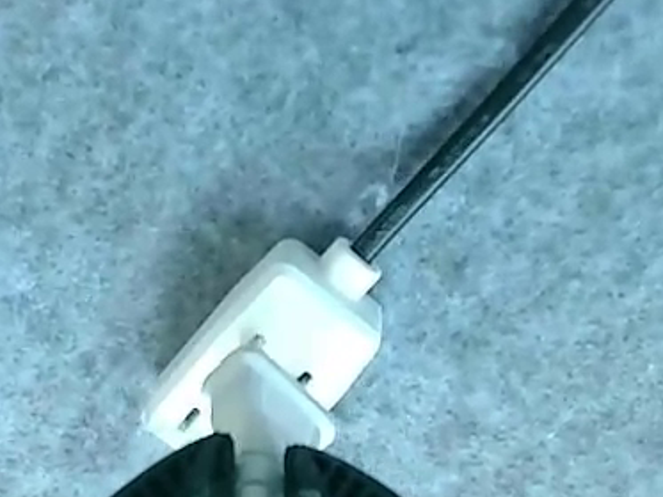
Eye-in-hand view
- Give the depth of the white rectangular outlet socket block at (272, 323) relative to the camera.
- 15.5cm
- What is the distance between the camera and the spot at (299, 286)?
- 15.1cm
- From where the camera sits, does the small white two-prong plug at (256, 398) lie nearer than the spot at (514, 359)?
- Yes
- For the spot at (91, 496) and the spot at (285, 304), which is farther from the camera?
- The spot at (91, 496)
